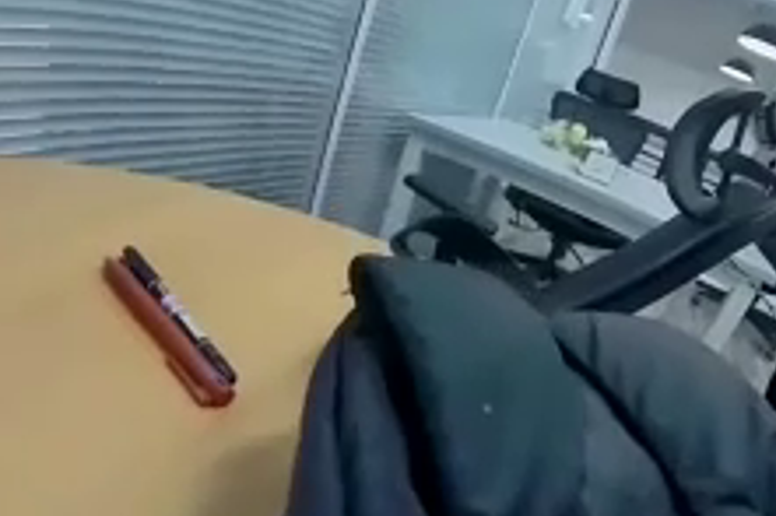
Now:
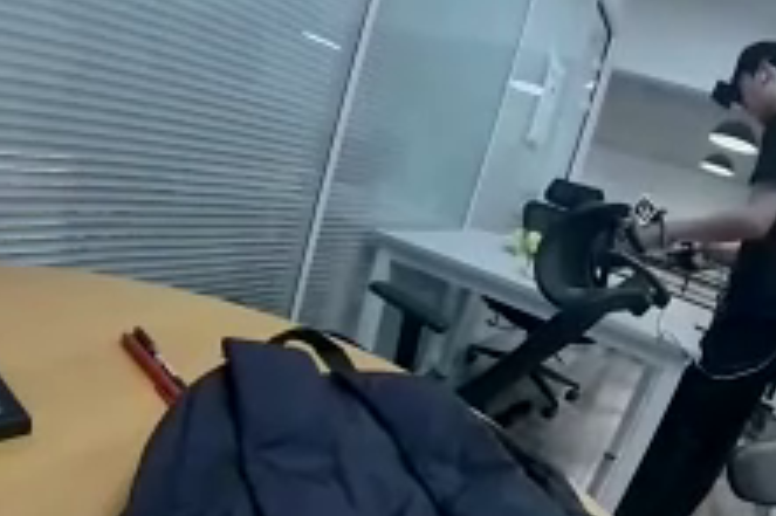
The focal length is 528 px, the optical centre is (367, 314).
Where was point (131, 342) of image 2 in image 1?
[119, 273]
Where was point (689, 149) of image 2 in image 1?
[712, 49]
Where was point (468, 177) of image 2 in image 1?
[500, 64]
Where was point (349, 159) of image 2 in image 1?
[376, 42]
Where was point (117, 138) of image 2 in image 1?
out of view
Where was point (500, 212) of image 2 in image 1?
[529, 102]
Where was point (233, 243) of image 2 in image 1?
[245, 127]
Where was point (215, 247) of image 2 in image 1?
[224, 131]
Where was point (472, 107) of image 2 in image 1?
out of view
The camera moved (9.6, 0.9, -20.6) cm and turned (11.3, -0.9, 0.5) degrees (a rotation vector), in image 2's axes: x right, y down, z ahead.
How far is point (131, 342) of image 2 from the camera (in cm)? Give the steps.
Match in image 1: (119, 273)
Lens distortion: too large to triangulate
Estimated depth ≈ 50.9 cm
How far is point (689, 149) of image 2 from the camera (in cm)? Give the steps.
Match in image 1: (712, 49)
Lens distortion: too large to triangulate
Estimated depth ≈ 392.0 cm
